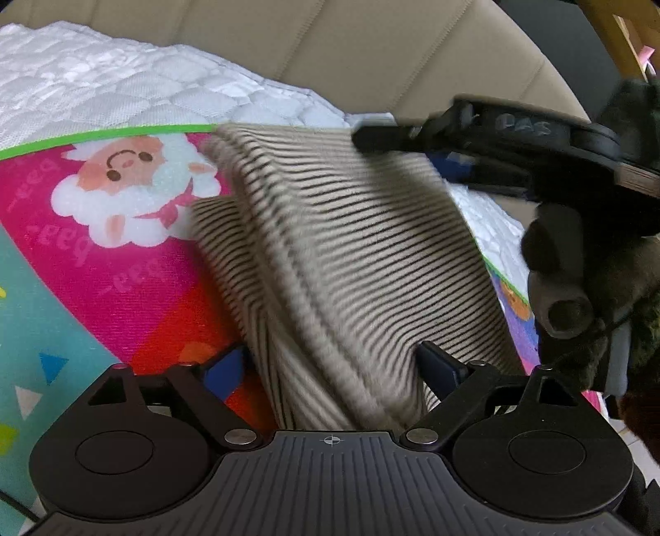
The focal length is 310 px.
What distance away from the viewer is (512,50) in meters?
0.35

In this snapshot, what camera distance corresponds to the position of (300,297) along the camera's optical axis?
11.0cm

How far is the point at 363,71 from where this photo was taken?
0.39m

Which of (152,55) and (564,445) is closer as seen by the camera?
(564,445)

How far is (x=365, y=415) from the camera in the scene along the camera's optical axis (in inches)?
4.52

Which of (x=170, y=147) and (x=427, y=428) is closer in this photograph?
(x=427, y=428)

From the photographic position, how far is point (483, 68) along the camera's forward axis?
0.38 metres

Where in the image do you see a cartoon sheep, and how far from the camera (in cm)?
[132,193], 15.7 cm

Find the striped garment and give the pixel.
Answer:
(351, 264)

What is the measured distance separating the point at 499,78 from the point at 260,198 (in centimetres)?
51.0

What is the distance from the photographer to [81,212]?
13.2cm

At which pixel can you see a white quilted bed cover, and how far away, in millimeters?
(103, 90), 203 millimeters

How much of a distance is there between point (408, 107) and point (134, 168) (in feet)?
1.37

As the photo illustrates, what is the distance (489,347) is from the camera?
14.4cm

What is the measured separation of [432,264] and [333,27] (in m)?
0.40

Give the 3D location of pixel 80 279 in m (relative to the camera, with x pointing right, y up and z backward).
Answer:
(-0.124, -0.003, -0.116)

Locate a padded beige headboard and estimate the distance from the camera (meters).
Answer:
(371, 54), 0.371 meters

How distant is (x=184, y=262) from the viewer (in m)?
0.15

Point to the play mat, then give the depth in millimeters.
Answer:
(103, 288), 121 millimeters

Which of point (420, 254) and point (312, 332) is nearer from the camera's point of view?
point (312, 332)

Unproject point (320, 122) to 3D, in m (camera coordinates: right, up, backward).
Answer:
(-0.016, 0.191, -0.365)
